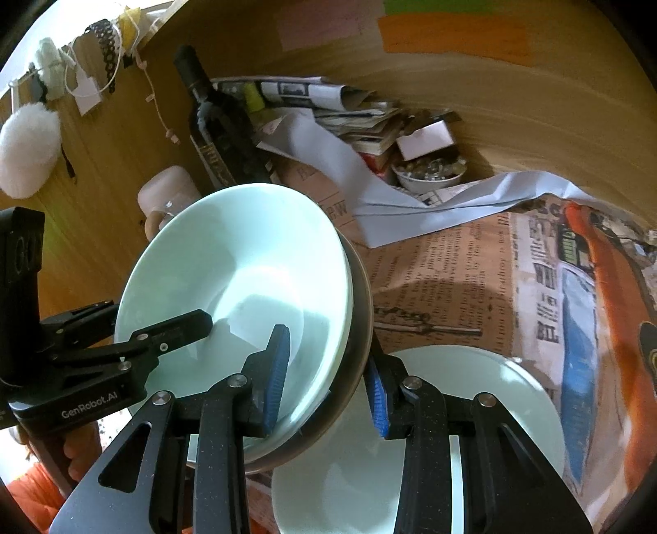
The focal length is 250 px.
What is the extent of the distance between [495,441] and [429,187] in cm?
29.7

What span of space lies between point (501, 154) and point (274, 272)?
0.355 meters

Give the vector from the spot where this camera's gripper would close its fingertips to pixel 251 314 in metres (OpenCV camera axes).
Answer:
(-0.042, -0.012, 0.019)

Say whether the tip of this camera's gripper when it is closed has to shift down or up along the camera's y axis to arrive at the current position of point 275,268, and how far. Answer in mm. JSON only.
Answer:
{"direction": "up", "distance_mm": 39}

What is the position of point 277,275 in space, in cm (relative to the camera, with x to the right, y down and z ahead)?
(-2.5, 0.1, 15.2)

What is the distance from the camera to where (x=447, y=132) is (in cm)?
24.5

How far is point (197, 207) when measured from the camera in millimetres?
145

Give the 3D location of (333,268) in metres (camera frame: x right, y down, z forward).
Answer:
(0.005, -0.002, 0.095)

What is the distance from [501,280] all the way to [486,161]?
205 millimetres

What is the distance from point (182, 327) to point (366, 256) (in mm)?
200

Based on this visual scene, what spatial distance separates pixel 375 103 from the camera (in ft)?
0.923

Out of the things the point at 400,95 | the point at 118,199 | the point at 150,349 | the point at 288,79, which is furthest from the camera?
the point at 400,95

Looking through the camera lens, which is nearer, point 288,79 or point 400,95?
point 288,79

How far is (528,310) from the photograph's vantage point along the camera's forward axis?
17.4 cm

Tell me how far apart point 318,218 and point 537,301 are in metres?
0.226

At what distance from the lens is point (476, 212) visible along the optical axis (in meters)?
0.264

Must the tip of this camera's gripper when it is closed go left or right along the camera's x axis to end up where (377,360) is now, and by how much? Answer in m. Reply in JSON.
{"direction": "right", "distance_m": 0.021}

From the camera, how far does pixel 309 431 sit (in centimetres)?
7.9

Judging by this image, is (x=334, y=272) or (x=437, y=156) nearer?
(x=334, y=272)

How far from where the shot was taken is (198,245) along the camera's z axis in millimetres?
155

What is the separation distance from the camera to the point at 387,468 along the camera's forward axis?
0.426ft

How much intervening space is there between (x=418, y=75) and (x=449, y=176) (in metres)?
0.155

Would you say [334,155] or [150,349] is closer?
[150,349]

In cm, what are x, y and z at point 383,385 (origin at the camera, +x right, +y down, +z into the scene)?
(2.1, 3.8, 7.7)

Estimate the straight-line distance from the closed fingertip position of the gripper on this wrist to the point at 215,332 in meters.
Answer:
0.071

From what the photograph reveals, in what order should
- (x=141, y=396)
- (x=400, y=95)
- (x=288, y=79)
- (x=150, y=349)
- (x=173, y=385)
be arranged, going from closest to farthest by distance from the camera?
1. (x=141, y=396)
2. (x=150, y=349)
3. (x=173, y=385)
4. (x=288, y=79)
5. (x=400, y=95)

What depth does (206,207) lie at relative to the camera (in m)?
0.146
